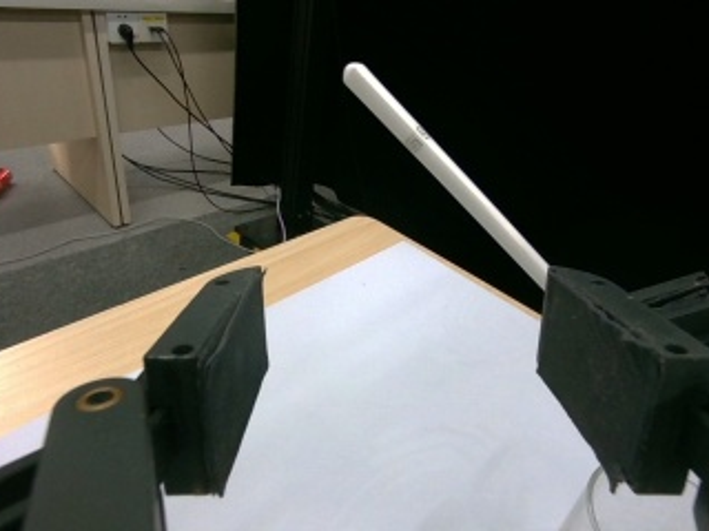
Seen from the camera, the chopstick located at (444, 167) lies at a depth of 0.15 meters.
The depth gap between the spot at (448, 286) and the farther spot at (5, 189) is 1.28 meters.
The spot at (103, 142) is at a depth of 1.50 meters.
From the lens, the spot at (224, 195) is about 1.95 meters away.
